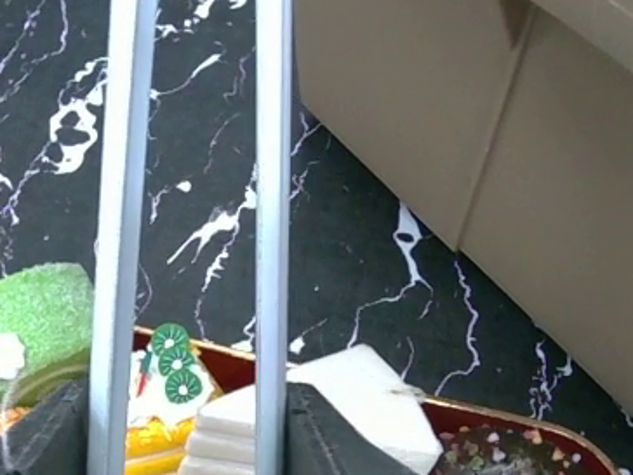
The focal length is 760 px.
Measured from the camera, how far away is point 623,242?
8.65 inches

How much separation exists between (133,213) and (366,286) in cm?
20.0

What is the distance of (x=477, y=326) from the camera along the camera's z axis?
298 millimetres

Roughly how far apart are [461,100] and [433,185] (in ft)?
0.174

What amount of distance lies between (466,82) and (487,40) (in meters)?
0.021

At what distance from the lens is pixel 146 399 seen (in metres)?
0.227

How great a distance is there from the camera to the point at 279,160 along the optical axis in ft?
0.384

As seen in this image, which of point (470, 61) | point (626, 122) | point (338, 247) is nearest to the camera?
point (626, 122)

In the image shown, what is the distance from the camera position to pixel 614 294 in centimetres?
23.7

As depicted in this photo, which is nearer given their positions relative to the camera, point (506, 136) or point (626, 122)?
point (626, 122)

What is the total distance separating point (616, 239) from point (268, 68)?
139 mm

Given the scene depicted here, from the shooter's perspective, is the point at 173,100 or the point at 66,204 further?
the point at 173,100

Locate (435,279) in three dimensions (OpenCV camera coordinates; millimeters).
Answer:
(46, 17, 309)

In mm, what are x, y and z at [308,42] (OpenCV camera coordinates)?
(-4, -75, 305)

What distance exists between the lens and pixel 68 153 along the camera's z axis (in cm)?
34.0

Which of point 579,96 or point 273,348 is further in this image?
point 579,96

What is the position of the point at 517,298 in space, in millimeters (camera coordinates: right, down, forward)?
(73, 23, 288)

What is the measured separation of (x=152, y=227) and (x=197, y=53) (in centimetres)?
10.2

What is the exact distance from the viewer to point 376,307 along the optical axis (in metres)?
0.302

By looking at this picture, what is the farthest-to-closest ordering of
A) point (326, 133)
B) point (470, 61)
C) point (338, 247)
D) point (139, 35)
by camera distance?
point (326, 133), point (338, 247), point (470, 61), point (139, 35)

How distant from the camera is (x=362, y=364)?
242 mm

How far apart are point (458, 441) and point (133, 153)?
16.5cm

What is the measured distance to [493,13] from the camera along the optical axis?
8.11 inches
